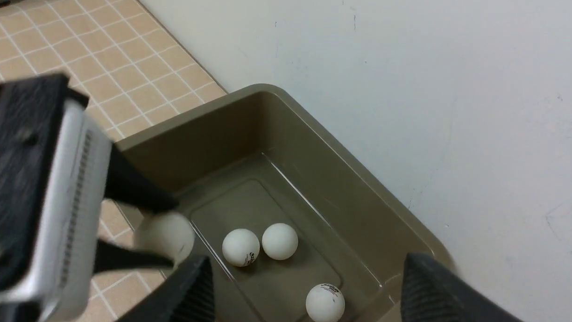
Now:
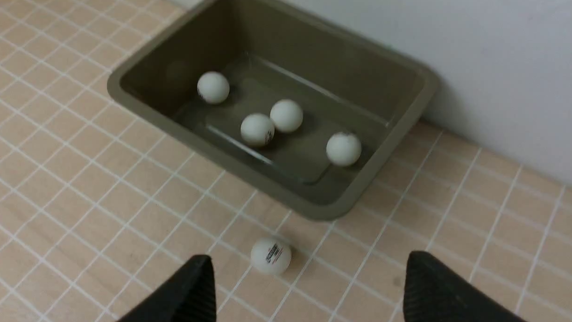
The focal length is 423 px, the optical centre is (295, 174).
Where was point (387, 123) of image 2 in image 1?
[380, 285]
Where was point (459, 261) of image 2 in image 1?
out of view
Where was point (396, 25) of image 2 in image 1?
[420, 195]
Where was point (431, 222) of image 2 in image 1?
out of view
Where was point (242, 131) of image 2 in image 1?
[224, 244]
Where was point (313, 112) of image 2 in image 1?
[309, 243]
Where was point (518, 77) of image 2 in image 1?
[536, 303]
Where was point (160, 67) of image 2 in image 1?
[165, 149]
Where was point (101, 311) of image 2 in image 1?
out of view
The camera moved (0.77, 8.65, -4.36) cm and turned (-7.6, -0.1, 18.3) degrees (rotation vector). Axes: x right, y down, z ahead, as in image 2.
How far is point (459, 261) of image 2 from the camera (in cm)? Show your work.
Same point in image 1: out of view, so can't triangulate
Depth ≈ 42.8 cm
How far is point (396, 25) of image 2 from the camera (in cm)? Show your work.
Same point in image 1: (420, 195)
Lens distortion: small
Without the rotation = (420, 195) rotated by (7.6, 0.1, -18.3) degrees = (413, 99)
Shift in y = 99 - 25 = 74 px
Pixels from centre = 99 - 174 = -75 px
Depth = (focal length · move down - pixels from centre · move ahead) / shift = (423 · 8.65 - (-75) · (-4.36)) / 74 = (3658.95 - 327) / 74 = 3331.95 / 74 = 45.0 cm
